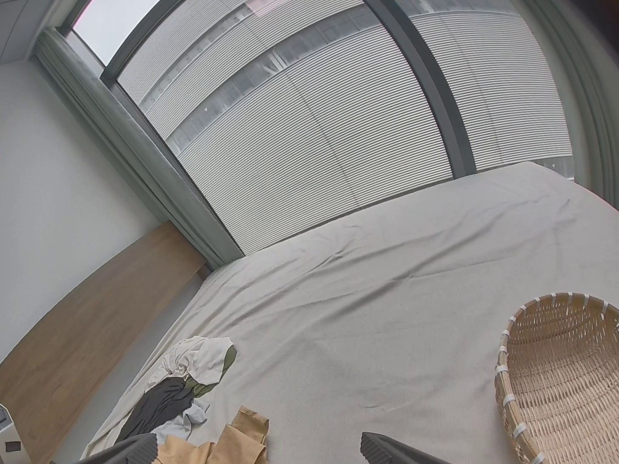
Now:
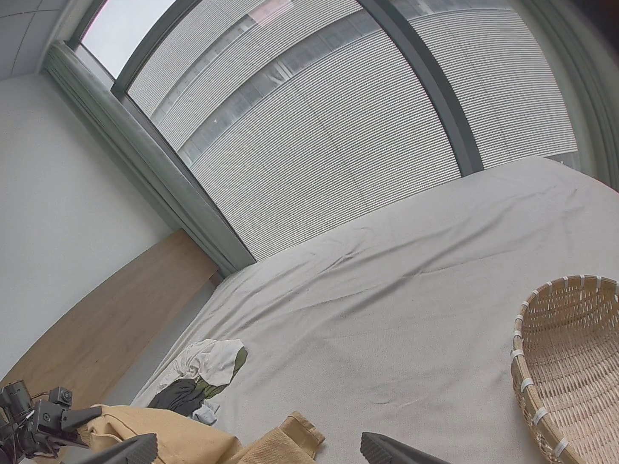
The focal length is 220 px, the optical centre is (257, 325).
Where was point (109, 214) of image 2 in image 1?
[95, 205]
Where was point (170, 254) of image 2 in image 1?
[158, 246]
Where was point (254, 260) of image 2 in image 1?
[242, 253]
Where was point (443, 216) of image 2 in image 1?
[433, 219]
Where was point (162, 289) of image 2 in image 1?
[149, 283]
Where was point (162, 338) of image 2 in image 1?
[149, 333]
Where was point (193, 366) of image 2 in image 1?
[182, 364]
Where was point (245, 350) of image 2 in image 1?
[234, 349]
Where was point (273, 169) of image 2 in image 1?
[264, 162]
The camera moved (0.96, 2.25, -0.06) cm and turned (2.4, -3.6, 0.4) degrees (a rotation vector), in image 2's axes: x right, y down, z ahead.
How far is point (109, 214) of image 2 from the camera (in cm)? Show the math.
In image 1: (95, 205)
Lens distortion: too large to triangulate
Depth by eye ~ 109.5 cm
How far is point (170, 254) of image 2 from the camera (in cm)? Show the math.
In image 1: (158, 246)
Lens distortion: too large to triangulate
Depth by eye ~ 129.8 cm
